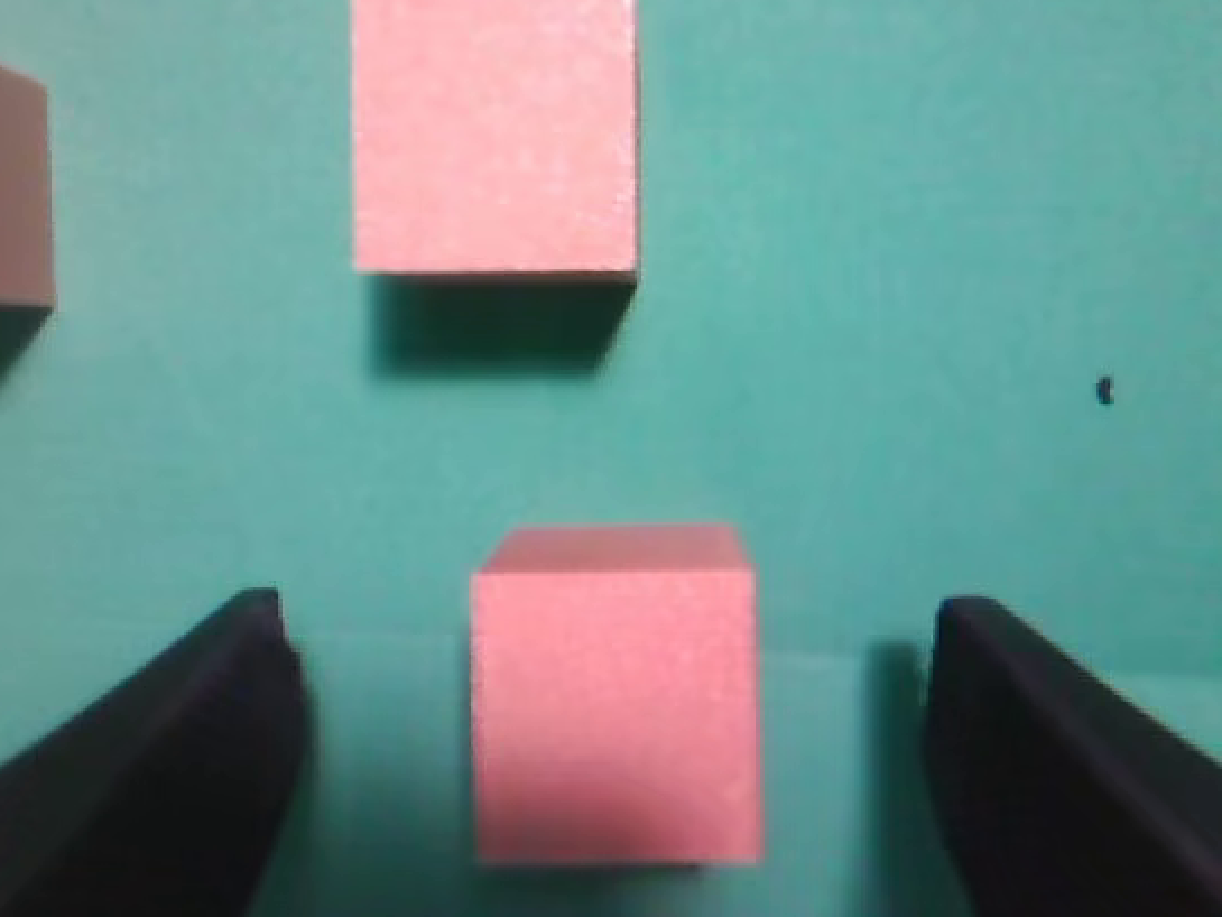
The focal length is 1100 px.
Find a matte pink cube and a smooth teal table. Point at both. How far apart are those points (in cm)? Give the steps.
Matte pink cube: at (613, 689), depth ≈ 11.6 cm
Smooth teal table: at (971, 182), depth ≈ 14.3 cm
Gap in the image plane ≈ 7.4 cm
Depth gap = 14.3 − 11.6 = 2.7 cm
Total distance = √(gap in the image plane² + depth gap²) = √(7.4² + 2.7²) = 7.9 cm
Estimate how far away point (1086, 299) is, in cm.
14.3
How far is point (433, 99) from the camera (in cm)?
11.7
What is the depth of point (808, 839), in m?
0.144
